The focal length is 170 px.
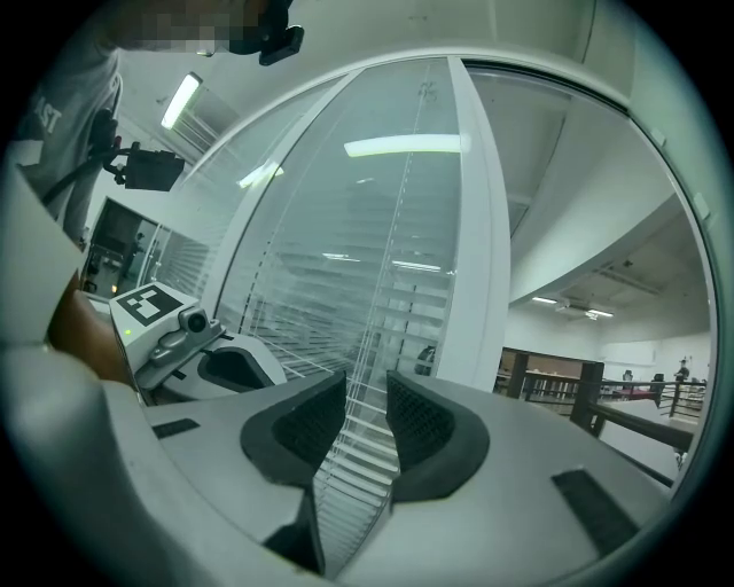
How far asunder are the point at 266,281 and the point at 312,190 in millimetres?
208

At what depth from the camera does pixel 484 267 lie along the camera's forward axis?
0.516ft

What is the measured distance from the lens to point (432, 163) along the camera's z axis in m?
0.243

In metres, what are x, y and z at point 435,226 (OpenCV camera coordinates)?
(0.090, -0.083, 0.213)

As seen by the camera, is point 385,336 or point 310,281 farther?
point 310,281

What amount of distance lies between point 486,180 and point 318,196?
29.0cm

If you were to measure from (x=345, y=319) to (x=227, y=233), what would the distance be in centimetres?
36.7

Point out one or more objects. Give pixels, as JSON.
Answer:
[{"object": "thin clear wand", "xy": [392, 224]}]

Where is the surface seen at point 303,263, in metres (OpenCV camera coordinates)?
(-0.108, -0.044, 0.281)

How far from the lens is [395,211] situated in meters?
0.242

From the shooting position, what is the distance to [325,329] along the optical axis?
23.5cm

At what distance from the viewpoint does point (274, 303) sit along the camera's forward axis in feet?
0.926

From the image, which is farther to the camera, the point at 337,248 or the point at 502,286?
the point at 337,248

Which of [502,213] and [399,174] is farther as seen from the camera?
[399,174]

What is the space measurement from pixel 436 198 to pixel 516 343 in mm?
5336

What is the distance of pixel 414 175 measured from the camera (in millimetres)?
248

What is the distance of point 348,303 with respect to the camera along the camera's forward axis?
0.758ft

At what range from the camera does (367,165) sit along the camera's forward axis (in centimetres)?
29.3
